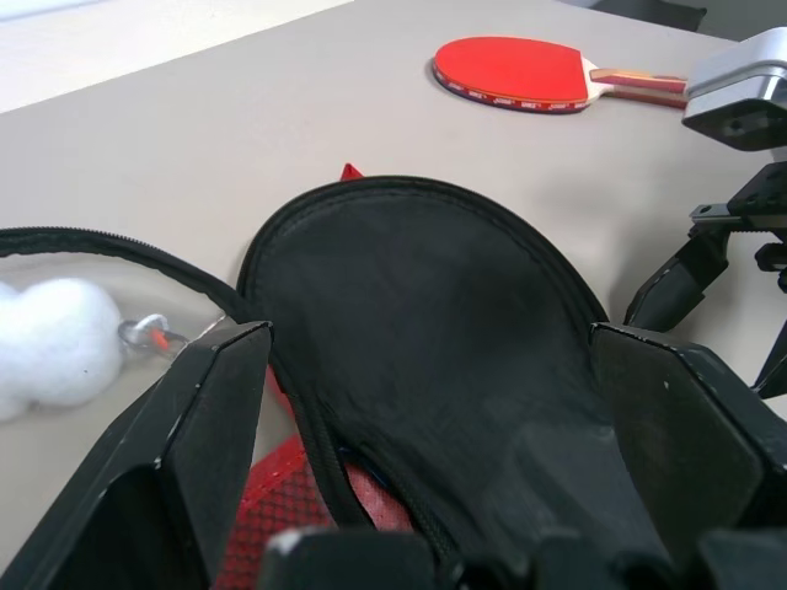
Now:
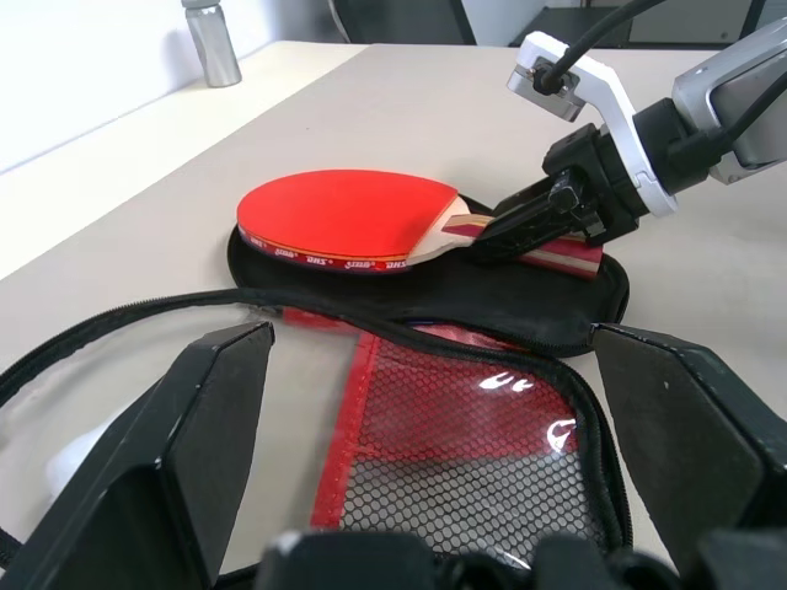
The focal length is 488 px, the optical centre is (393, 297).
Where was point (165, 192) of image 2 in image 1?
[214, 53]
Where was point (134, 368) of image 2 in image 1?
[169, 185]
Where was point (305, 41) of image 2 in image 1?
out of view
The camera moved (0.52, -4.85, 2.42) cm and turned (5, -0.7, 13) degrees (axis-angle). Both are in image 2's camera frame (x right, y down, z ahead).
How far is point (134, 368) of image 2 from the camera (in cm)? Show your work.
Match in image 1: (169, 185)
Lens distortion: small
Without the rotation = (169, 185) rotated by (-5, 0.7, -13) degrees = (164, 281)
Parallax in y = 281 - 368 = -87 px
Pixels from centre = 281 - 297 = -16 px
Depth = (focal length × move down - pixels from centre × move ahead) / parallax = (488 × (-4.85) - (-16) × 2.42) / (-87) = (-2366.8 - (-38.72)) / (-87) = -2328.08 / (-87) = 26.8 cm
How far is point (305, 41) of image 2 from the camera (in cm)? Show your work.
Match in image 1: out of view, so can't triangulate
Depth by eye ≈ 85.0 cm
